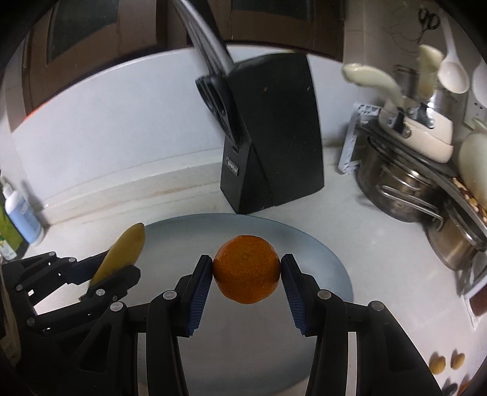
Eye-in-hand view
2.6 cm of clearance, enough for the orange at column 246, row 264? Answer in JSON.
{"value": false}

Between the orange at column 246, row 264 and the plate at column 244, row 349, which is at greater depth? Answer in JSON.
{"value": "plate"}

